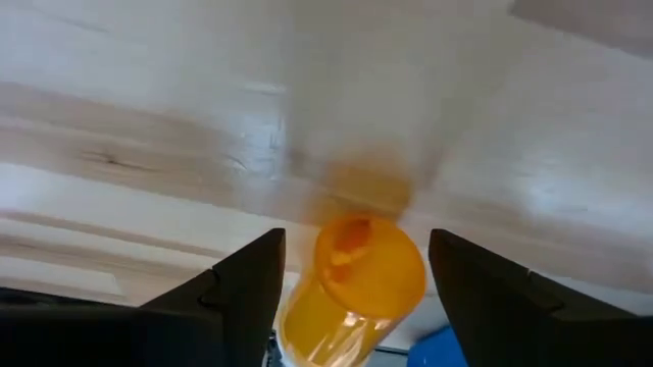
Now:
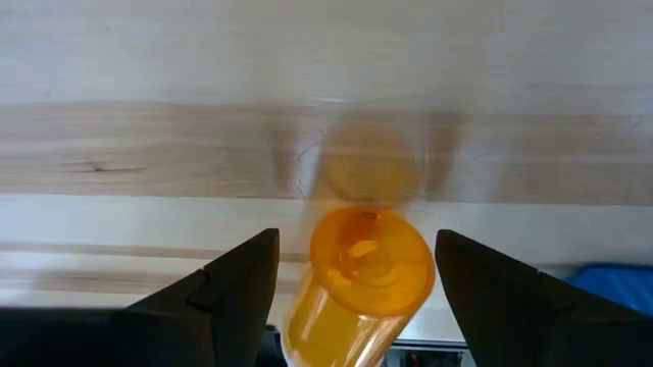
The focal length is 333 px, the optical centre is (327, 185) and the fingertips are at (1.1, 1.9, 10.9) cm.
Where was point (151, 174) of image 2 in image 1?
[160, 176]
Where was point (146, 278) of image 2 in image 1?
[127, 261]
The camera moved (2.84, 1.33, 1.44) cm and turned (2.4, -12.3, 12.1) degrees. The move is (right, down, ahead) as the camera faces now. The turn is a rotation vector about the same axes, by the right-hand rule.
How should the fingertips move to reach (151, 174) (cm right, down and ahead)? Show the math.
In image 1: (160, 176)
Lens distortion: small
Without the rotation = (160, 176) rotated by (-2.4, 12.3, -12.1) degrees = (244, 215)
Shift in x = 244 − 151 = 93 px
Pixels from centre = 244 − 327 = -83 px
Depth = (focal length × move right − pixels from centre × move ahead) / shift = (333 × 2.84 − (-83) × 1.44) / 93 = (945.72 − (-119.52)) / 93 = 1065.24 / 93 = 11.5 cm
Right of the camera = (x − centre x) × depth / focal length = (151 − 327) × 11.5 / 333 = -6.1 cm
Down from the camera = (y − centre y) × depth / focal length = (174 − 185) × 11.5 / 333 = -0.4 cm
Offset = (right, down, depth) − fingertips = (-6.1, -0.4, 11.5) − (1.1, 1.9, 10.9) = (-7.2, -2.3, 0.6) cm
Is that point where the fingertips would close? no
